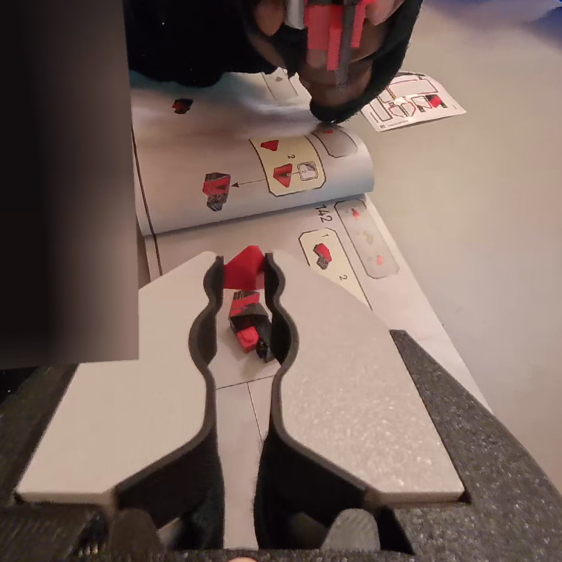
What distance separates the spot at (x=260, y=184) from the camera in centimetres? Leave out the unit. 22.7
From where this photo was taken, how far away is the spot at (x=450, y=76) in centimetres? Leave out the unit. 33.1
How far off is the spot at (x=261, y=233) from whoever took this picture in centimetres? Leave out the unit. 23.3
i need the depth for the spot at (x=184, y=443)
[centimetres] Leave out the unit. 6.9
